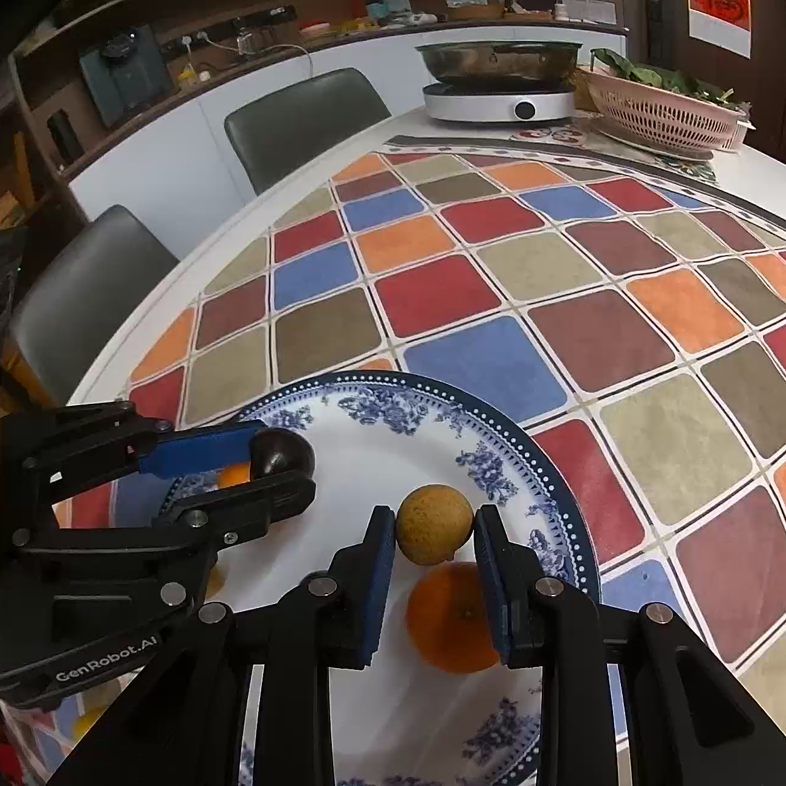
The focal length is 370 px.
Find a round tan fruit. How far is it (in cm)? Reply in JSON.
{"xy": [433, 524], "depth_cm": 11.2}
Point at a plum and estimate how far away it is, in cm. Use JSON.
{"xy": [280, 454], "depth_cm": 13.0}
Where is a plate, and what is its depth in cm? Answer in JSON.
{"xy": [556, 483], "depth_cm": 14.1}
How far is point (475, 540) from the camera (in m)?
0.111
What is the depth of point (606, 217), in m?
0.259
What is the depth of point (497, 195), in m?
0.296
